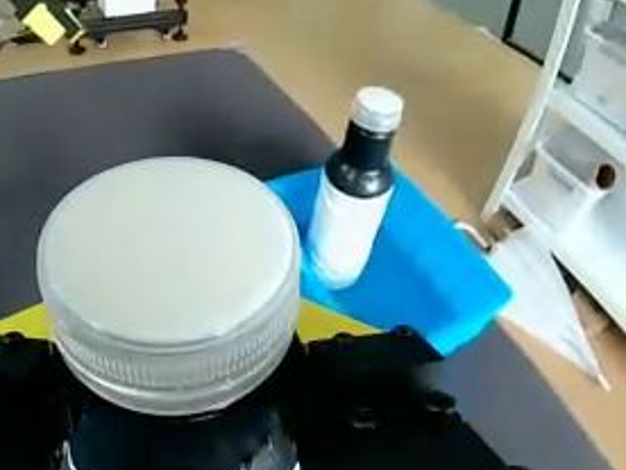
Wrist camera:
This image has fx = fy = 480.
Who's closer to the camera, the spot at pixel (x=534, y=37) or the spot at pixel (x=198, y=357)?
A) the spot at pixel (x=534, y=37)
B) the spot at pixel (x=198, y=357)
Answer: B) the spot at pixel (x=198, y=357)
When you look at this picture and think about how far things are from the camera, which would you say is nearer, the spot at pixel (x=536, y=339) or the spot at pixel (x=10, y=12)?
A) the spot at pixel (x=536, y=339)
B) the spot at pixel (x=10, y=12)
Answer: A) the spot at pixel (x=536, y=339)
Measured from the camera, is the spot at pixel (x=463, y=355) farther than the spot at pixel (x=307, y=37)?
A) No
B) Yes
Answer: A) No
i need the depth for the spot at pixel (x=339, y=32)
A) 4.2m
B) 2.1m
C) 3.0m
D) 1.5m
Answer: C) 3.0m
